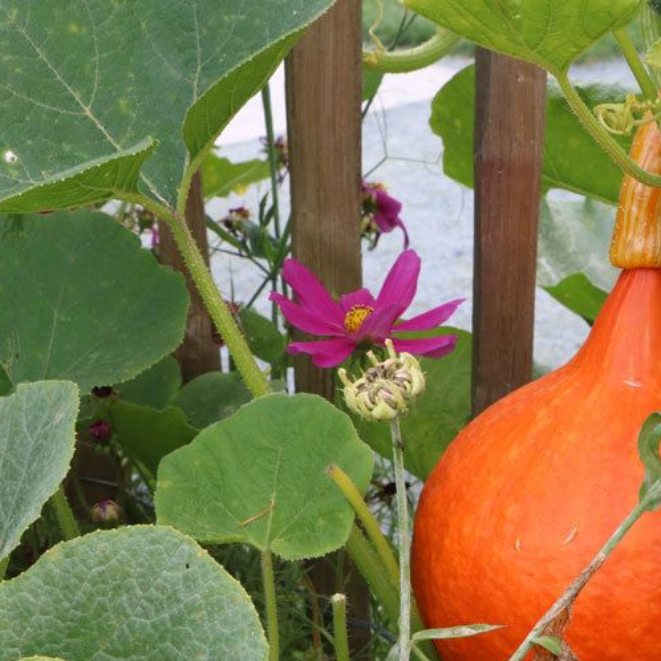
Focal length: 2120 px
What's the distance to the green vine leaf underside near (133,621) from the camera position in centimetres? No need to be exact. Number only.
83

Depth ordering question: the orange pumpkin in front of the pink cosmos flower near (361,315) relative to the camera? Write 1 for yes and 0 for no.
1

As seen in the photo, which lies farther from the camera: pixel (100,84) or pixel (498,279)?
pixel (498,279)

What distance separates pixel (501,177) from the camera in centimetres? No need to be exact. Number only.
108

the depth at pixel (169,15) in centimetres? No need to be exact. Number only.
96

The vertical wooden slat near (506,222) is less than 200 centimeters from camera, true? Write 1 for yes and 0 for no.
1

